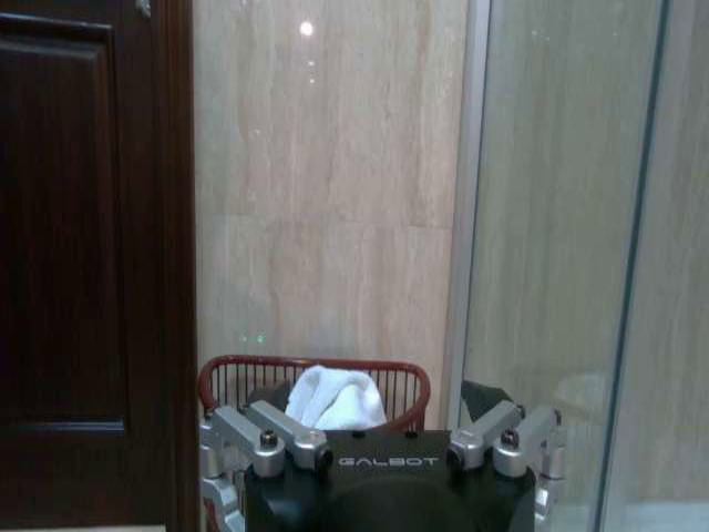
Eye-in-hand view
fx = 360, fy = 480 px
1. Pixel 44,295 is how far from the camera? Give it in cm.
77.5 cm
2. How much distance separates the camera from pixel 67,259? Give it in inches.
30.1 in
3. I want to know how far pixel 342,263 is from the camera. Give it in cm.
69.0 cm
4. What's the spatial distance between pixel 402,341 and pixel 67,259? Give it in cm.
72.0 cm
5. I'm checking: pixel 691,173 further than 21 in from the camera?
no
